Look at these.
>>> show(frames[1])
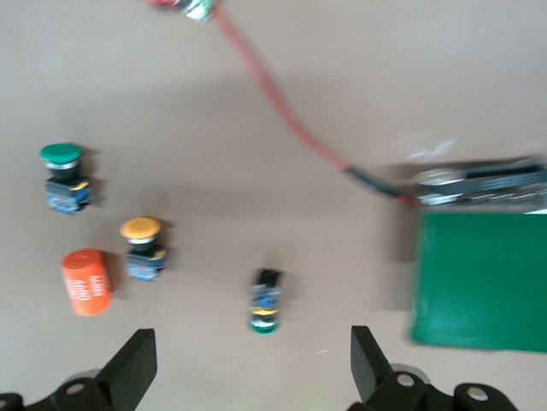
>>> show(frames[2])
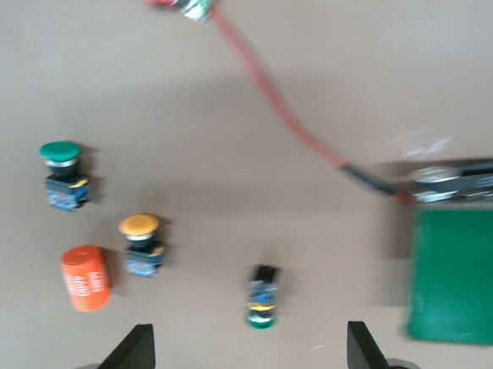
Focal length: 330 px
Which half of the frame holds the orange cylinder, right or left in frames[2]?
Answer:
left
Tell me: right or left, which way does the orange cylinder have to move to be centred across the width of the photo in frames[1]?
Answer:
right
